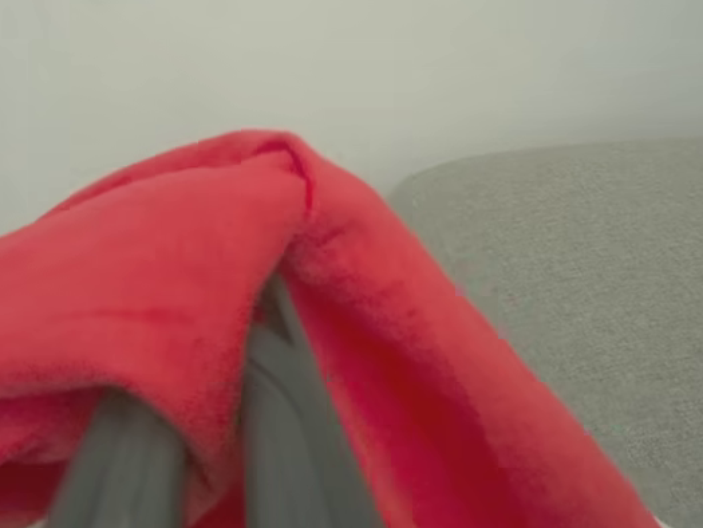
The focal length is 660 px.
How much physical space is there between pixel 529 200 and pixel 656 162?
0.098m

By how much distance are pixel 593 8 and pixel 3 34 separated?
0.493 metres

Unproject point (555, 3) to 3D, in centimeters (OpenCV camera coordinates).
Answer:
(16.8, -21.8, 56.5)

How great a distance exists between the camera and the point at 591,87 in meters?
0.622

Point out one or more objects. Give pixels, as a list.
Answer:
- cloth (133, 286)

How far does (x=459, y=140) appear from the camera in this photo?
24.90 inches

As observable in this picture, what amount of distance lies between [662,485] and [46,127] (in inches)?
20.38

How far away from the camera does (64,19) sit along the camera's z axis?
49.3 centimetres

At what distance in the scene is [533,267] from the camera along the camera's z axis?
40.9cm

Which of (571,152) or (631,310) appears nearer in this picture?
(631,310)

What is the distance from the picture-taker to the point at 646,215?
429 millimetres

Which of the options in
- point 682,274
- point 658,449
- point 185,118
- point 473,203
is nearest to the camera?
point 658,449

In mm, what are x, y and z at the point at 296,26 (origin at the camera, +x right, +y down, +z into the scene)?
(-45, -198, 535)

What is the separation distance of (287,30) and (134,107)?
0.150m

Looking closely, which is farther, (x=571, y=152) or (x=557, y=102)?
(x=557, y=102)

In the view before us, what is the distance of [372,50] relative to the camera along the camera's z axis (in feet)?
1.843

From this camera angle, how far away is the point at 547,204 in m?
0.451

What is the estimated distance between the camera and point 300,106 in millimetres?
581
